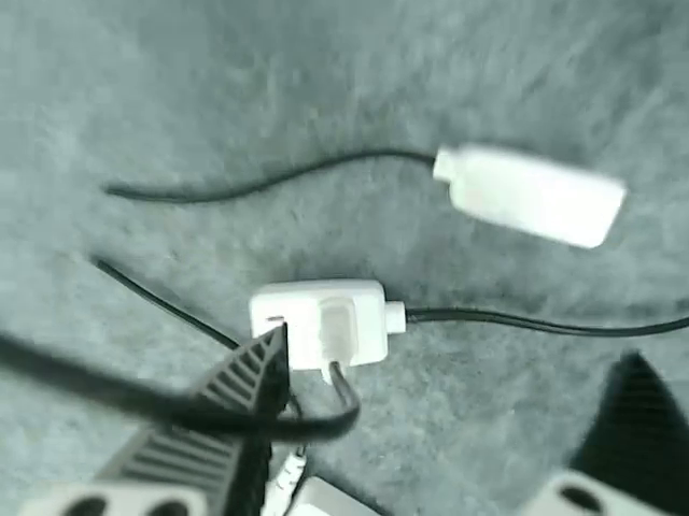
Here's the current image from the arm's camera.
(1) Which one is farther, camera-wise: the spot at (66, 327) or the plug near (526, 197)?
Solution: The spot at (66, 327) sits farther back.
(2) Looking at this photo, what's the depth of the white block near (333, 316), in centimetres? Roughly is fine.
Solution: 17 centimetres or so.
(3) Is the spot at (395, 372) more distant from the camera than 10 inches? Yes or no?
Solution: no
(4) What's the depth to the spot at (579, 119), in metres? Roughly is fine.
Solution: Depth: 0.17 metres.
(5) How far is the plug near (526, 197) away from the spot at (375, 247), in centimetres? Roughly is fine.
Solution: Roughly 6 centimetres in a straight line.
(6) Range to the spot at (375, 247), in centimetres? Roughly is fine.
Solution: Estimated at 19 centimetres.
